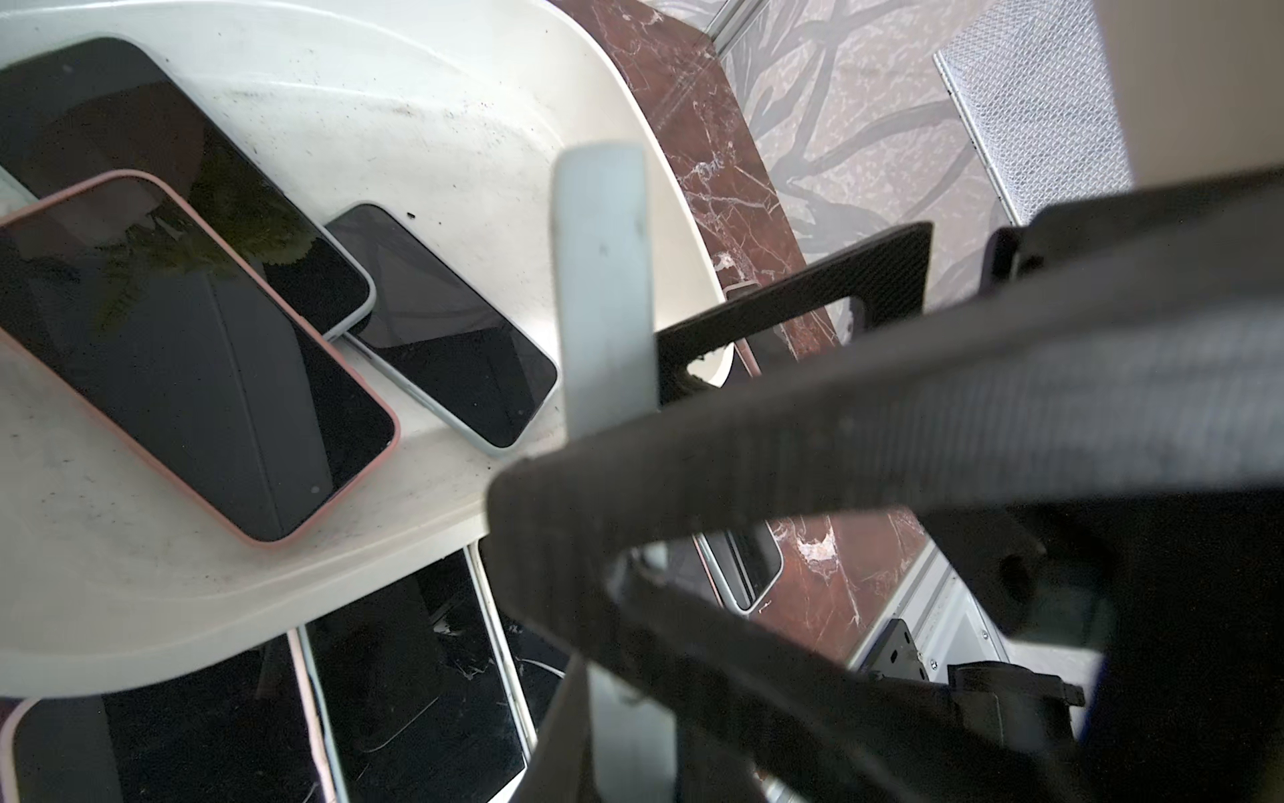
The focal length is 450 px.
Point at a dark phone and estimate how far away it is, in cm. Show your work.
Position in the image: (435, 330)
Edges: (391, 366), (465, 282)
Apparent span = √((465 - 391)² + (366 - 282)²) = 112 px
True span ≈ 6.6 cm
Distance from the camera = focal length · true span / apparent span = 450 · 6.6 / 112 = 26.5 cm
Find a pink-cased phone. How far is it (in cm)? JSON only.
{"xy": [318, 514], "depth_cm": 19.6}
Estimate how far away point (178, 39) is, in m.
0.217
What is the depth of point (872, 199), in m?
0.598
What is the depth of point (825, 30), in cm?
59.5
